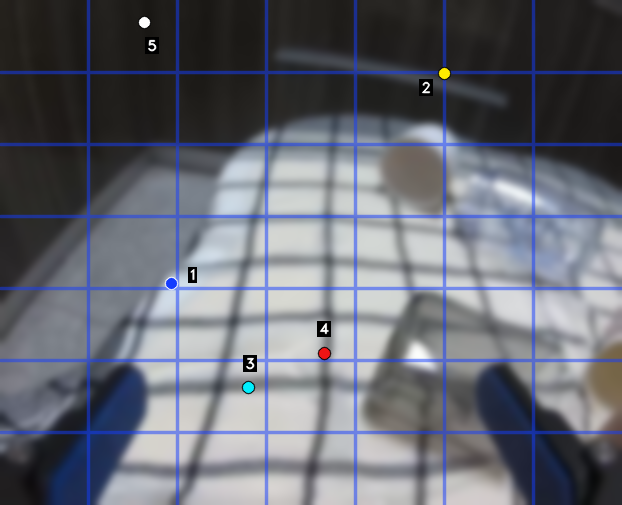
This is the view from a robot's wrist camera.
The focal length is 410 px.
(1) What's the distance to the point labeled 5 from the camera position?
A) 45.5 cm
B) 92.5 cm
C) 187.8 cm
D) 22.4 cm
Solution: B
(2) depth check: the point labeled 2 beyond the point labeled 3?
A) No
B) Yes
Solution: B
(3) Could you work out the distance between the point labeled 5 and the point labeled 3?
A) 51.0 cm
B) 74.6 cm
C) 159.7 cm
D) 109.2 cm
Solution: D
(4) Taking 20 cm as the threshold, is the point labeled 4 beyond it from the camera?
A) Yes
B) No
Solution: A
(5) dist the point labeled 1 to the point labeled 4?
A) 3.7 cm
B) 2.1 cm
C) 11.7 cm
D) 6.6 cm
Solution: C
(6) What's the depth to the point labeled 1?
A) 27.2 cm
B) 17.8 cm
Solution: A
